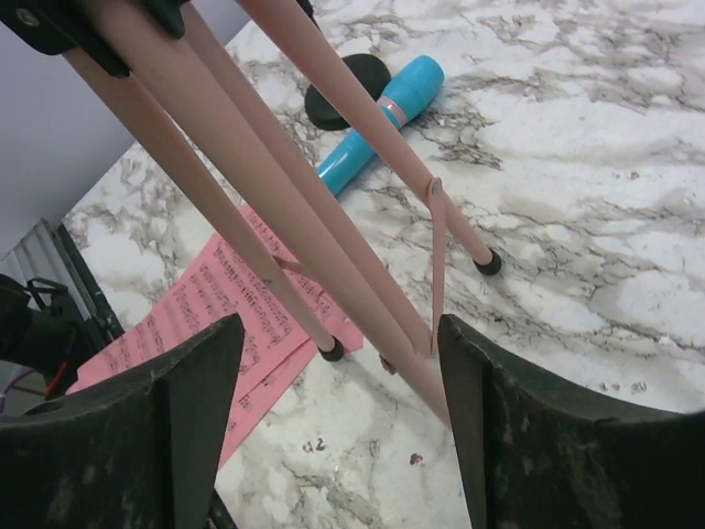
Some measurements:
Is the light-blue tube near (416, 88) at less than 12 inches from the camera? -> No
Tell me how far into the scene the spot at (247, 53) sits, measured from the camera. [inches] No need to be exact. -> 26 inches
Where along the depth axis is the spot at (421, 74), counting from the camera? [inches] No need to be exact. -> 17 inches
